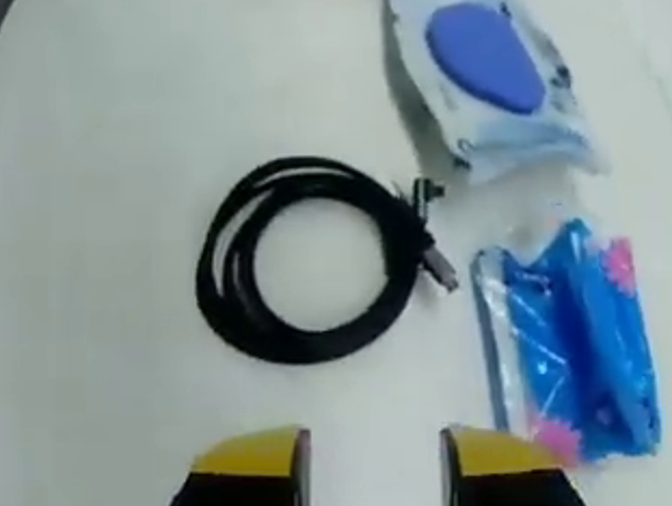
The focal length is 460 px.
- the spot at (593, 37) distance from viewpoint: 12.9 inches.
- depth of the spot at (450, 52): 10.7 inches.
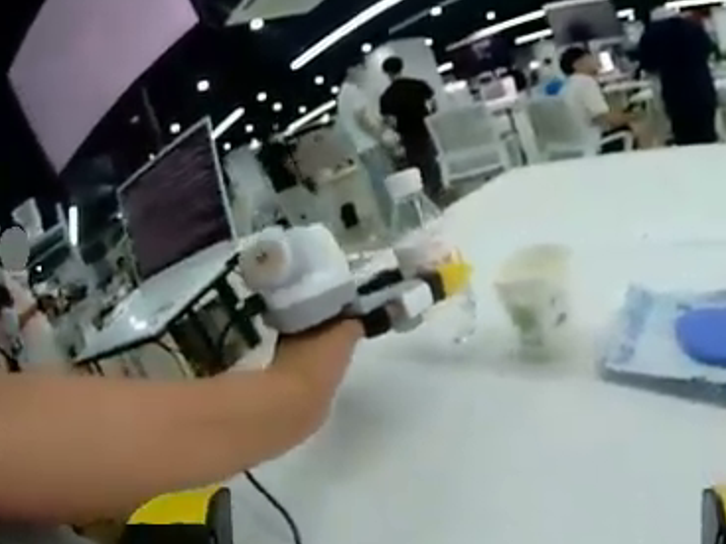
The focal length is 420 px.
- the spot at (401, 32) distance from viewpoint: 205.5 inches.
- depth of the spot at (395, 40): 205.0 inches.
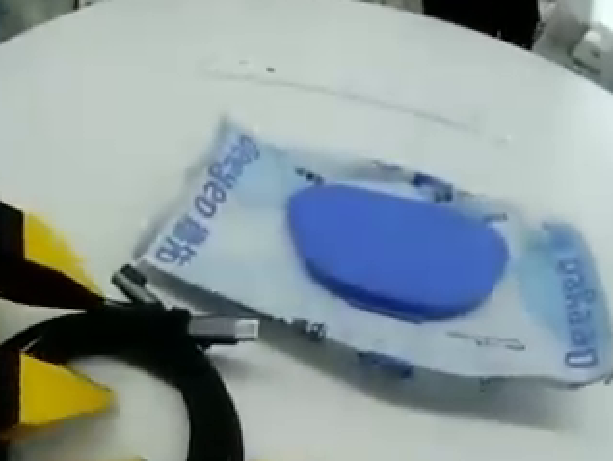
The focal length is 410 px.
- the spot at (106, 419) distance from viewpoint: 4.6 inches.
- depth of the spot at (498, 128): 13.8 inches.
